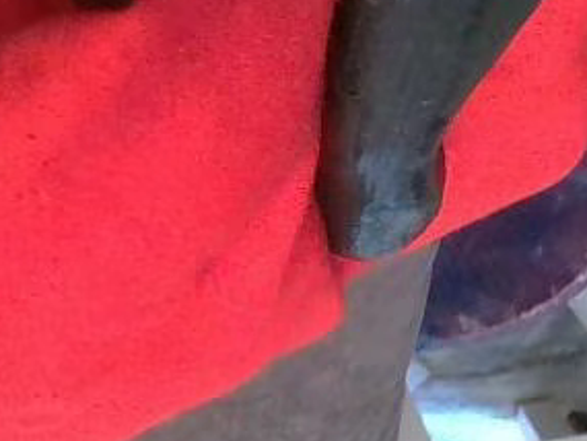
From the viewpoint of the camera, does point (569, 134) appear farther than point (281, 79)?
Yes

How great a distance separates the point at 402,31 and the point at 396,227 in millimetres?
29

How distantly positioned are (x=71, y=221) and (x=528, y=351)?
111.0 centimetres

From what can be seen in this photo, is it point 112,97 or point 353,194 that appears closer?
point 112,97

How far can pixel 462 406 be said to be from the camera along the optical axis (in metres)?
1.15

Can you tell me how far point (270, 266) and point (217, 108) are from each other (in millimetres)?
18

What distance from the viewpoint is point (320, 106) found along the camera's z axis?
6.6 centimetres

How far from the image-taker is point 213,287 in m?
0.07

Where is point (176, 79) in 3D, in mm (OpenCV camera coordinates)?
(-8, -10, 57)

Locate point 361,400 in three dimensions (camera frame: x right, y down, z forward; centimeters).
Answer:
(2.3, 6.3, 28.8)

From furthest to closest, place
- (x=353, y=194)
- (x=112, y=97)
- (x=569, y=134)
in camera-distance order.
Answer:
(x=569, y=134) > (x=353, y=194) > (x=112, y=97)

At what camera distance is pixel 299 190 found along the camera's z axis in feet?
0.23

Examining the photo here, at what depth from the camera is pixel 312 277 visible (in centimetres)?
8.8

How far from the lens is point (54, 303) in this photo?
63 millimetres

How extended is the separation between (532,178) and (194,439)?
189mm

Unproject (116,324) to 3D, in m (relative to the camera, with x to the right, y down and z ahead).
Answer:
(-0.015, 0.009, 0.067)

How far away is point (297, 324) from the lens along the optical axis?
9.1 centimetres

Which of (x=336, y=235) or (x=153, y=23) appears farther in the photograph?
(x=336, y=235)

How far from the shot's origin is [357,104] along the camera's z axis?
6.4 centimetres

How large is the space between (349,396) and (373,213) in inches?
8.35

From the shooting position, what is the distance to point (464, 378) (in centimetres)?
111.5

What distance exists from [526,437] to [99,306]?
119.0 centimetres

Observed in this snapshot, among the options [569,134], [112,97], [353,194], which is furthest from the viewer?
[569,134]
